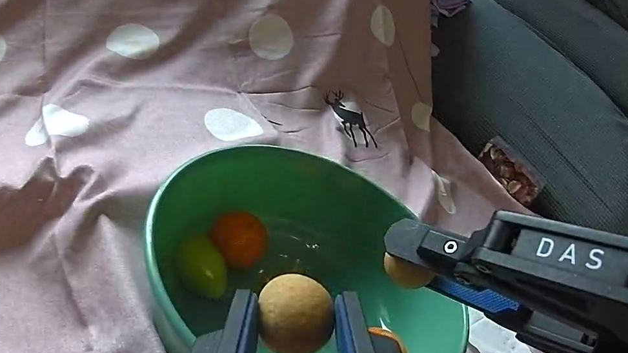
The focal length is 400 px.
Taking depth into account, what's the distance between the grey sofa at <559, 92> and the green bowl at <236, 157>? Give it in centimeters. 68.3cm
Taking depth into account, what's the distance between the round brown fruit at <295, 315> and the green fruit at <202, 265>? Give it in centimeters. 14.9cm
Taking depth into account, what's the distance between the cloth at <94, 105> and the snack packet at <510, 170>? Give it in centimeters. 60.3cm
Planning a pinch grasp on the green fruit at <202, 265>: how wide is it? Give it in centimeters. 3.2cm
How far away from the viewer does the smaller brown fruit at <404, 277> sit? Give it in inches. 6.8in
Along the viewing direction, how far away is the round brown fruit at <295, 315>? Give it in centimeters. 11.1cm
